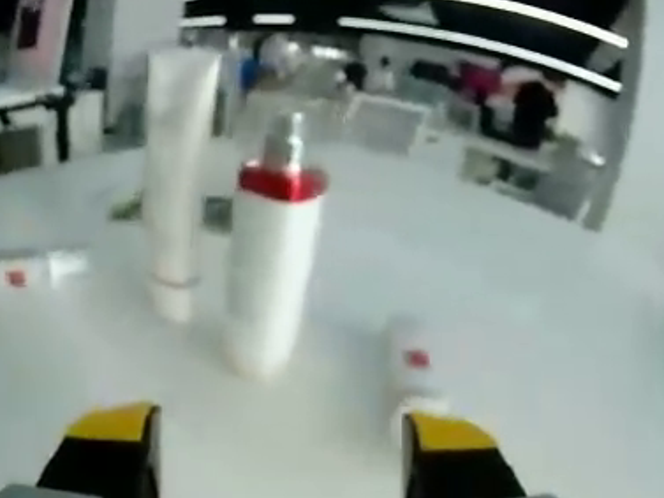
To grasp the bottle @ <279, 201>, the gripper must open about 43 mm.
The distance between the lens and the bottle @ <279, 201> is 173 mm.
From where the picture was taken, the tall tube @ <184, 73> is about 201 mm away.
